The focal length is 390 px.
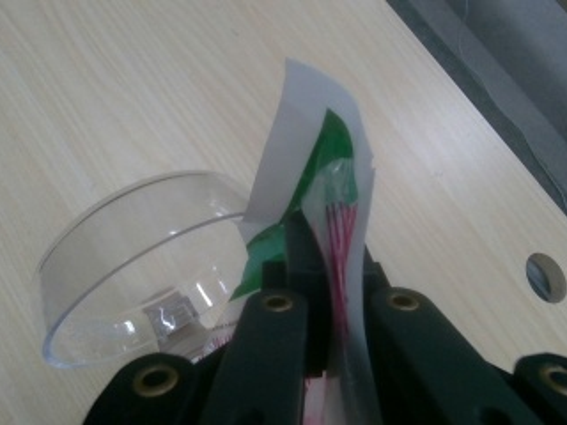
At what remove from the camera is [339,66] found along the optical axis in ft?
1.237

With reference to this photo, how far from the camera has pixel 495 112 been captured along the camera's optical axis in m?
1.398

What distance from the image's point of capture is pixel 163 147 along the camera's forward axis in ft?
0.952

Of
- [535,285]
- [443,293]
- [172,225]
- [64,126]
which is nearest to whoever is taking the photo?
[172,225]

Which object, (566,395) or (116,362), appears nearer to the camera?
(566,395)

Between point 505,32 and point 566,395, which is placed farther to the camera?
point 505,32

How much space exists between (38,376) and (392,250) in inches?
10.34

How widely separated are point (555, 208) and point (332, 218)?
41.8cm

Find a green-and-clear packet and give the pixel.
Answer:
(321, 190)

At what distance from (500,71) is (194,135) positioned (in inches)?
62.01

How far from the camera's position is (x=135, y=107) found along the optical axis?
0.968ft

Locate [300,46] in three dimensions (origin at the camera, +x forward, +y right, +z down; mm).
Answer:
(370, 16, -159)

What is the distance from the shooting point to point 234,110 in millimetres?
322

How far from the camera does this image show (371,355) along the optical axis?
0.071m

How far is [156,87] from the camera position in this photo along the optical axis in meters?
0.306

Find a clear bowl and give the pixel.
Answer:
[135,266]

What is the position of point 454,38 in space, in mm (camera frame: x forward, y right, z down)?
(1476, 655, -669)

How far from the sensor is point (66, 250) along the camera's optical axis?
9.4cm

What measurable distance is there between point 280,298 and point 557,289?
398mm
